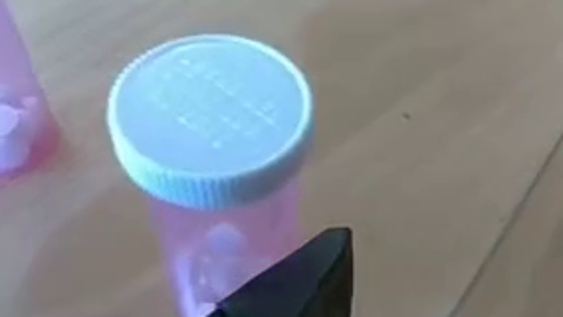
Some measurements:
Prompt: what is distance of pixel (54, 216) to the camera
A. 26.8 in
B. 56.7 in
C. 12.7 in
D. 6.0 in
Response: D

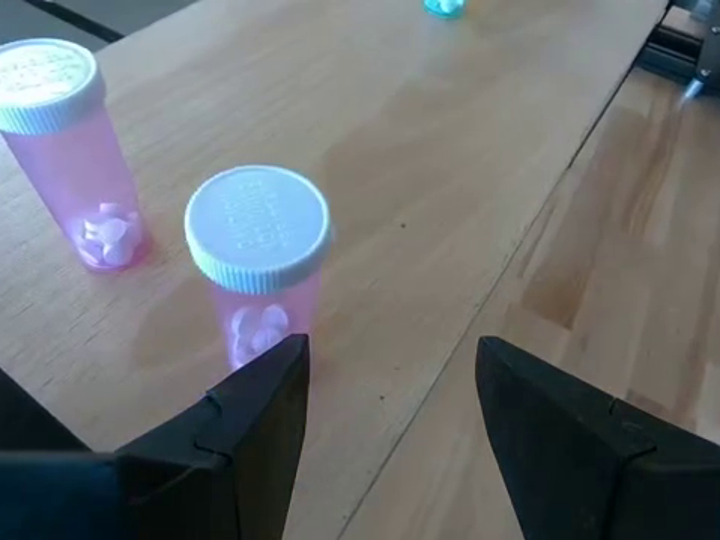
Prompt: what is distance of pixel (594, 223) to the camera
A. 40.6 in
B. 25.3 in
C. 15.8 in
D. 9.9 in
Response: C

